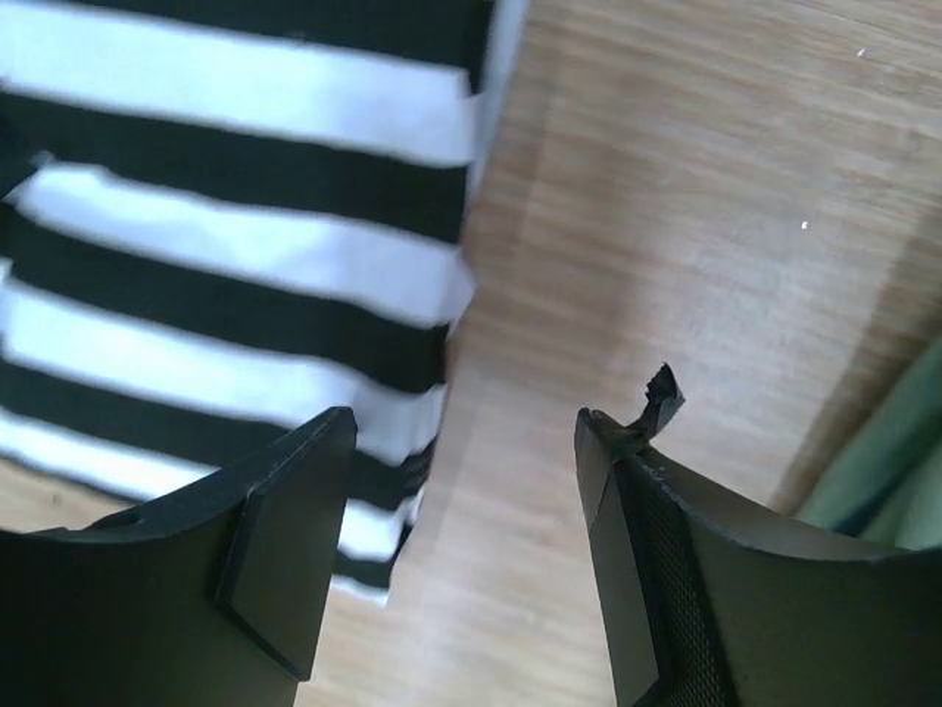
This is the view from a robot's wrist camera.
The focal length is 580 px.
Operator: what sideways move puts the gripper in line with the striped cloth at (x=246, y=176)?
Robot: Left: 5.4 cm.
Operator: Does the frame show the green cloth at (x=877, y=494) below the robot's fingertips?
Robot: Yes.
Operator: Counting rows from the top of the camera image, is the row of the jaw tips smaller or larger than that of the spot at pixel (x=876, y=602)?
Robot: Smaller.
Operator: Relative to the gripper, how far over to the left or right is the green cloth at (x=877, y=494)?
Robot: Right: 10.5 cm.
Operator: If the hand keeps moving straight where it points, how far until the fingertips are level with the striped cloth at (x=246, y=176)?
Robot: 4.3 cm.
